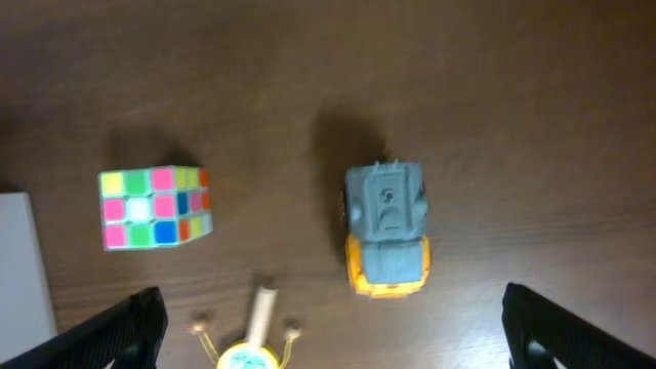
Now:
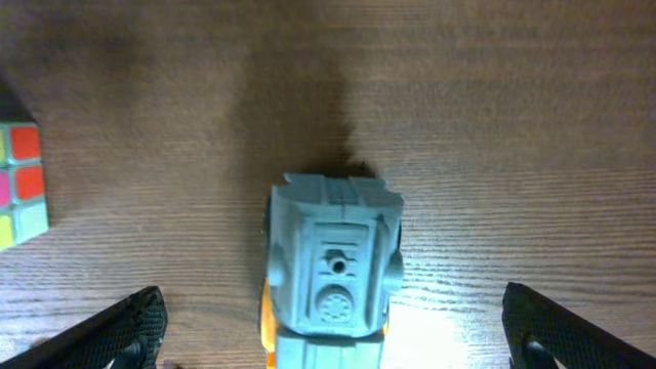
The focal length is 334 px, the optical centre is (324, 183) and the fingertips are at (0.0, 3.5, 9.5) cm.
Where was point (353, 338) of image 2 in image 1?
[405, 240]
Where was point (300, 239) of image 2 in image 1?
[367, 186]
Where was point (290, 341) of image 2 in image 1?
[370, 247]
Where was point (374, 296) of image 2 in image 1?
[411, 211]
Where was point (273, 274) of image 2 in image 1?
[355, 213]
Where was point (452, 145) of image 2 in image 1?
[450, 141]
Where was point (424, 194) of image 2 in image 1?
[437, 175]
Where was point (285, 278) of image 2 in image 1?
[362, 211]
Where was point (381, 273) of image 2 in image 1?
[413, 197]
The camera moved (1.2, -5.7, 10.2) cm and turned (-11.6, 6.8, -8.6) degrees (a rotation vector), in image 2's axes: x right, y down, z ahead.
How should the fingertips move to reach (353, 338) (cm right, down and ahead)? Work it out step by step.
Match in image 1: (405, 240)
Lens distortion: small
Without the rotation = (405, 240) rotated by (11.6, -6.8, 8.6) degrees = (359, 180)
Disparity in y = 180 - 338 = -158 px
Pixels from centre = 180 - 183 = -3 px
Depth = (focal length * move down - pixels from centre * move ahead) / disparity = (334 * (-5.7) - (-3) * 10.2) / (-158) = (-1903.8 - (-30.6)) / (-158) = -1873.2 / (-158) = 11.9 cm
Right of the camera = (x - centre x) * depth / focal length = (353 - 324) * 11.9 / 334 = 1.0 cm
Down from the camera = (y - centre y) * depth / focal length = (338 - 183) * 11.9 / 334 = 5.5 cm
Offset = (right, down, depth) - fingertips = (1.0, 5.5, 11.9) - (0.0, 3.5, 9.5) = (1.0, 2.0, 2.4) cm
Between the fingers? no
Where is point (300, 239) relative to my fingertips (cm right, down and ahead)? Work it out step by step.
Match in image 1: (367, 186)
Lens distortion: small
Without the rotation = (367, 186) rotated by (11.6, -6.8, 8.6) degrees = (332, 122)
Disparity in y = 122 - 239 = -117 px
Pixels from centre = 122 - 183 = -61 px
Depth = (focal length * move down - pixels from centre * move ahead) / disparity = (334 * (-5.7) - (-61) * 10.2) / (-117) = (-1903.8 - (-622.2)) / (-117) = -1281.6 / (-117) = 11.0 cm
Right of the camera = (x - centre x) * depth / focal length = (300 - 324) * 11.0 / 334 = -0.8 cm
Down from the camera = (y - centre y) * depth / focal length = (239 - 183) * 11.0 / 334 = 1.8 cm
Offset = (right, down, depth) - fingertips = (-0.8, 1.8, 11.0) - (0.0, 3.5, 9.5) = (-0.8, -1.7, 1.5) cm
Between the fingers? no
